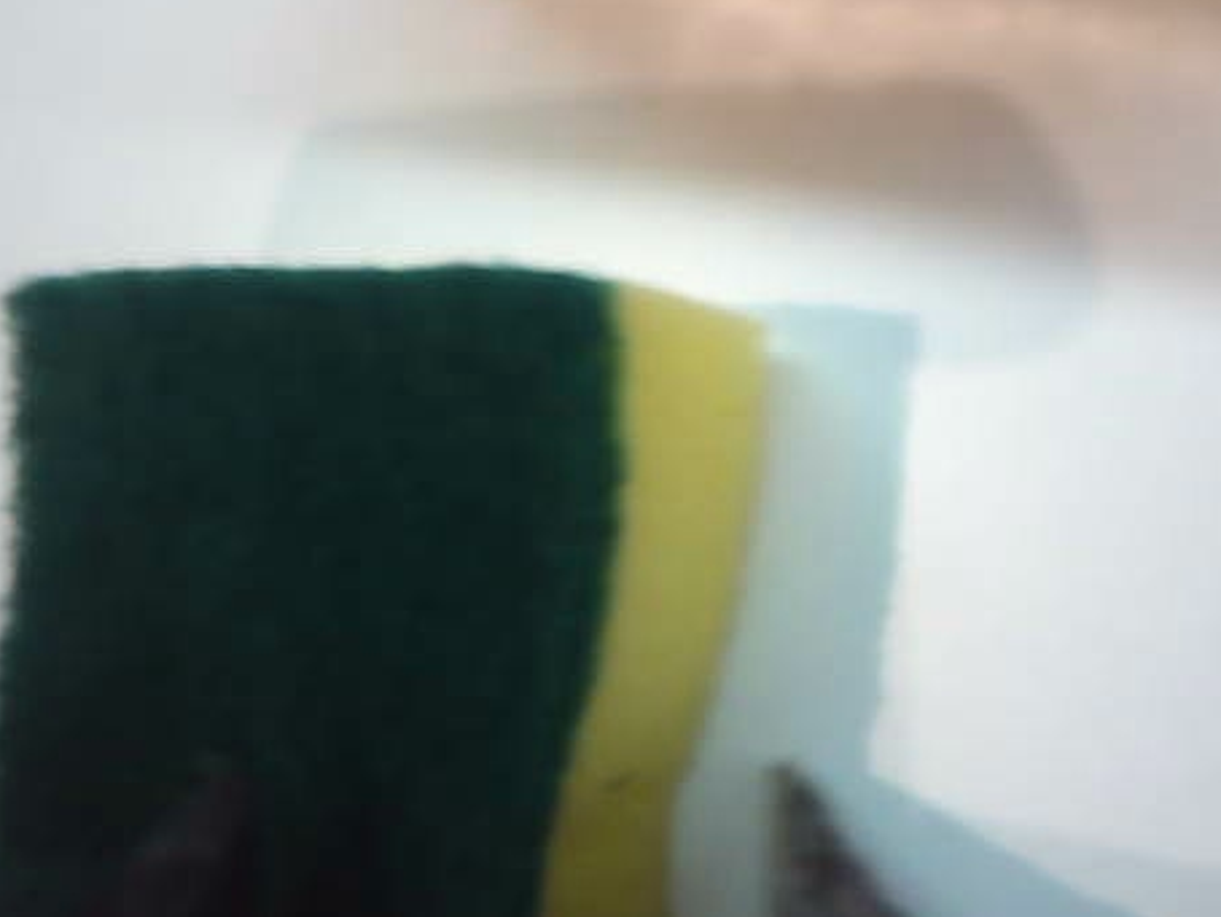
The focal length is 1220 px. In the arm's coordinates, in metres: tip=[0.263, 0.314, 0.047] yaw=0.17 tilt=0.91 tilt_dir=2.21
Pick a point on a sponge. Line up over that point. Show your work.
Sponge: pixel (337, 606)
Where the gripper would land: (519, 781)
Gap right in the image ~ -0.011 m
Gap up in the image ~ 0.013 m
Image right, in the arm's axes = (cos(yaw), sin(yaw)) = (cos(0.17), sin(0.17)) = (0.986, 0.169)
Image up, in the arm's axes = (-sin(yaw), cos(yaw)) = (-0.169, 0.986)
Move = gap right * image right + gap up * image up = -0.011 * (0.986, 0.169) + 0.013 * (-0.169, 0.986) = (-0.013, 0.011) m
Target = tip + move = (0.263, 0.314) + (-0.013, 0.011) = (0.250, 0.325) m
Length of the move = sqrt((-0.013)**2 + 0.011**2) = 0.017 m
Lined up before moving (within 0.02 m)? 0.017 < 0.02, so yes
